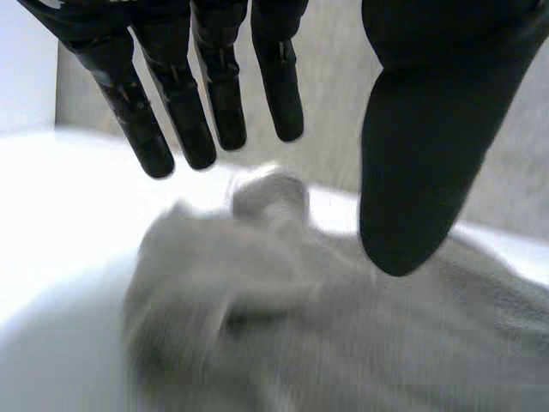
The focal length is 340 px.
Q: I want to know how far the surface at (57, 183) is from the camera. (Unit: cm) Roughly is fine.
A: 41 centimetres
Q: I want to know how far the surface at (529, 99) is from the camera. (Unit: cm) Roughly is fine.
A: 66 centimetres
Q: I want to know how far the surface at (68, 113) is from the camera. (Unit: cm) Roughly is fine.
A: 64 centimetres
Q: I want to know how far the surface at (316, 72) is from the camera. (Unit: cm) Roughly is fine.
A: 63 centimetres
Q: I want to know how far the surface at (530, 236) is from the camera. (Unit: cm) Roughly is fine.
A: 76 centimetres
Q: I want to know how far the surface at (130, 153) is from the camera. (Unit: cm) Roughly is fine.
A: 58 centimetres
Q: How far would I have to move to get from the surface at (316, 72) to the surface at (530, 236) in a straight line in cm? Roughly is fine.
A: 61 centimetres
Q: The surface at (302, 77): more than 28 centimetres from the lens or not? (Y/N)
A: Y
